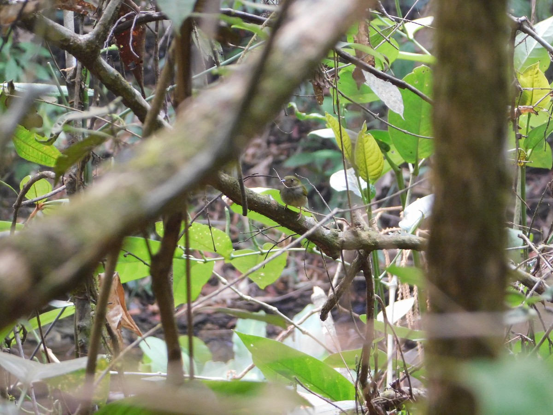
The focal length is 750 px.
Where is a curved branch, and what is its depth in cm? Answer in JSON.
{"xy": [322, 234], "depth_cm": 191.1}
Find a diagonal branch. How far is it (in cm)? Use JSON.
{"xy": [381, 74], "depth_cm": 182.7}
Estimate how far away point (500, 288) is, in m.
1.08
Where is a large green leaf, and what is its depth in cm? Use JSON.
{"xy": [297, 367], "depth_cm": 194.5}
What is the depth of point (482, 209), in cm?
108.0
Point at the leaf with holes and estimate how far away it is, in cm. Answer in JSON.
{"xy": [414, 118], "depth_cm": 223.7}
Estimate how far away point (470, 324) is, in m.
1.05
